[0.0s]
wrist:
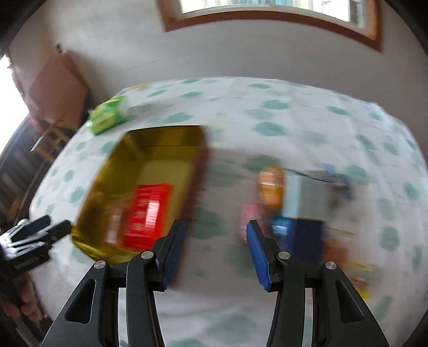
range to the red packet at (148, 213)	21.7 cm
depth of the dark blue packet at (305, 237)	14.7 cm
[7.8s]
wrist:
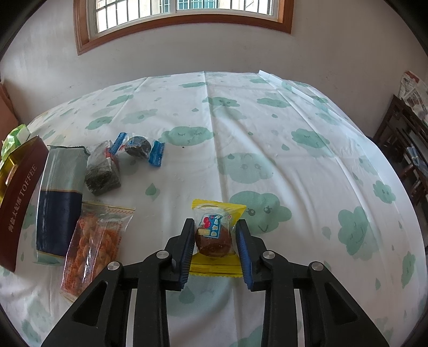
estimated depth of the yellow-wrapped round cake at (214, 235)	10.1 cm
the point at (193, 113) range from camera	24.6 cm
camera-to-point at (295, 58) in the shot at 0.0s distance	74.6 cm
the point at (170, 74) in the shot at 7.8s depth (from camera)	92.2 cm
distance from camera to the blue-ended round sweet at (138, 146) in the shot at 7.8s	16.2 cm
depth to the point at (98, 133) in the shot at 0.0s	41.0 cm
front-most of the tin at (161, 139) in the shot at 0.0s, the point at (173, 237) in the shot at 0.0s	the point at (173, 237) in the shot at 0.0s
